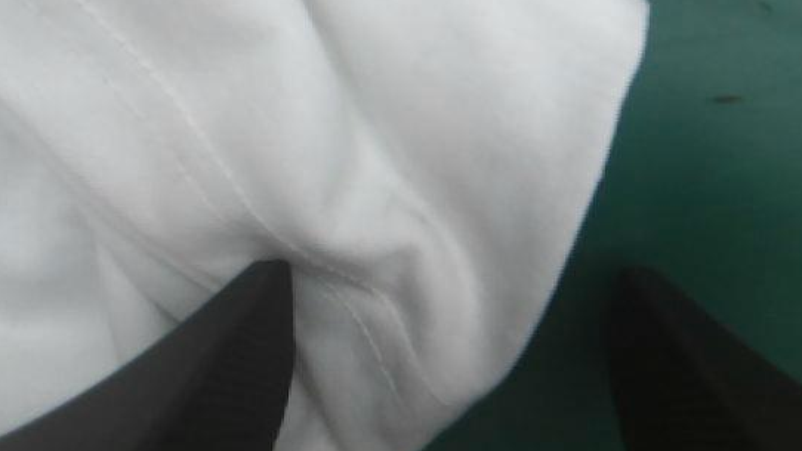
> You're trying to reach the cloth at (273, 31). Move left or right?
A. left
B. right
A
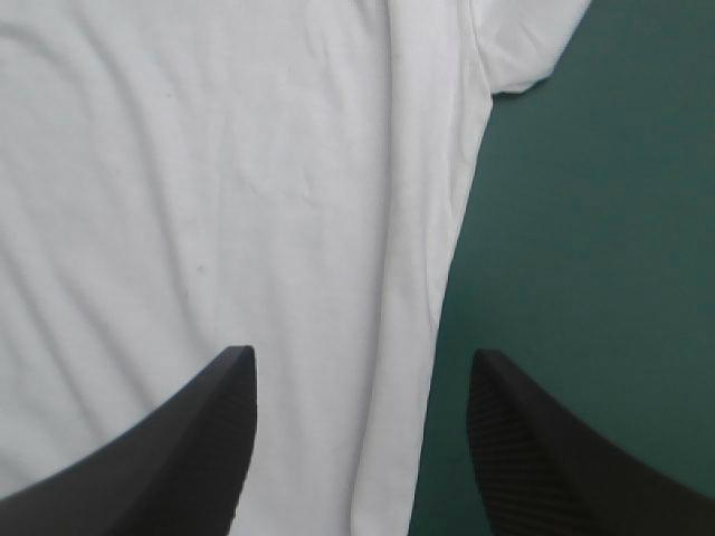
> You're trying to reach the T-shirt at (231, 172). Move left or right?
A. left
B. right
A
